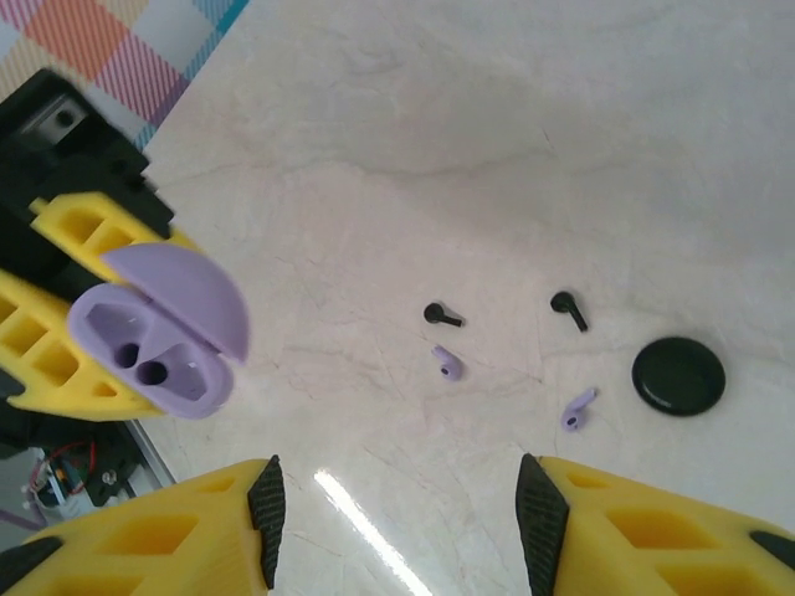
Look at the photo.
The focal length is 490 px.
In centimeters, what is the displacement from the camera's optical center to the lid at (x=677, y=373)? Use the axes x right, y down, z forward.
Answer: (17.2, 4.4, 29.1)
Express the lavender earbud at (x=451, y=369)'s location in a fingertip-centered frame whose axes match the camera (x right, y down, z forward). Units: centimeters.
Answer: (4.3, 1.7, 27.3)
